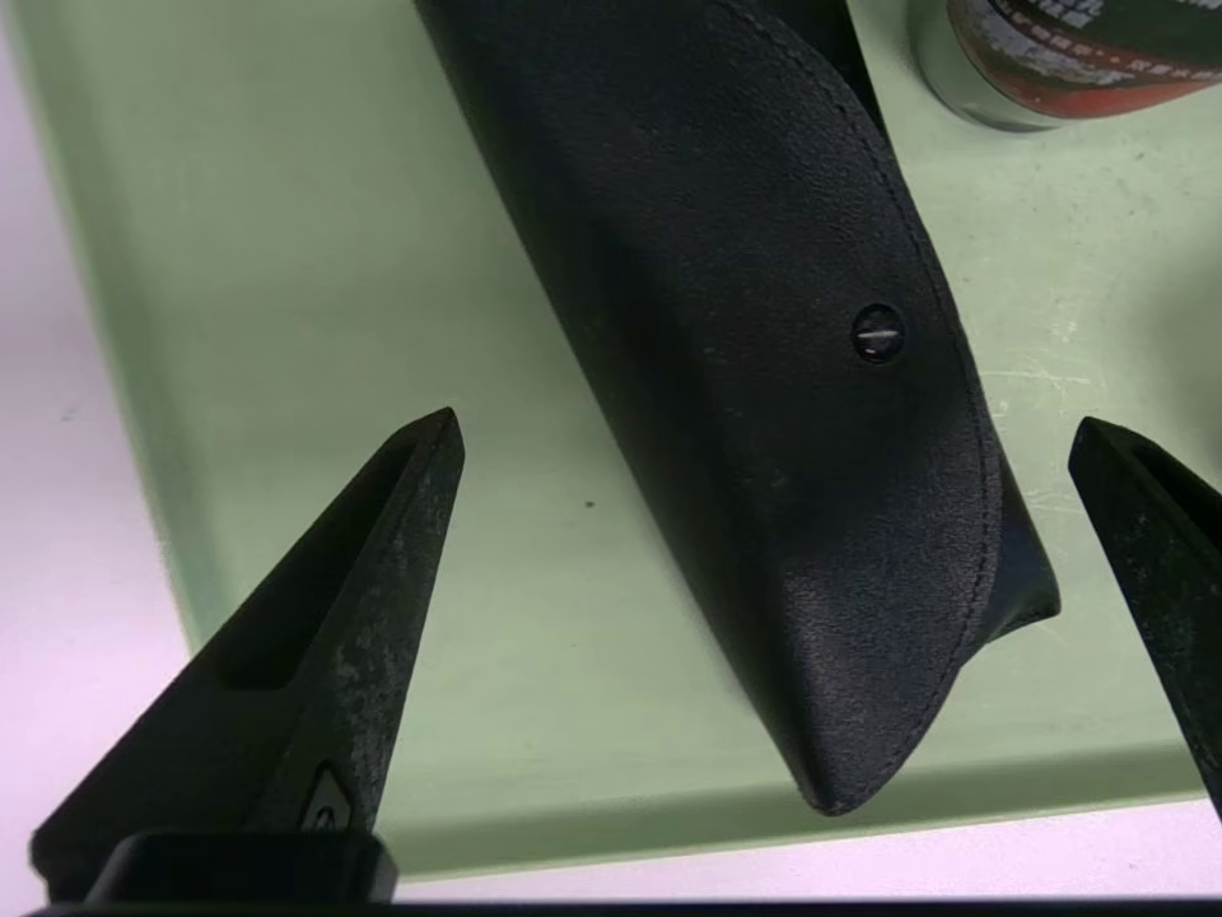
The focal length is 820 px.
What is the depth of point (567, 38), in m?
0.125
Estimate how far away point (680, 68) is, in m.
0.129
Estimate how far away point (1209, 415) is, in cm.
18.5
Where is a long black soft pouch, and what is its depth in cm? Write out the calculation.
Position in the image: (765, 383)
Edge pixels: (604, 418), (940, 266)
Size in pixels = sqrt((940 - 604)^2 + (418 - 266)^2) = 369 px
True size ≈ 6.6 cm
Depth = focal length * true size / size in pixels = 820 * 6.6 / 369 = 14.7 cm
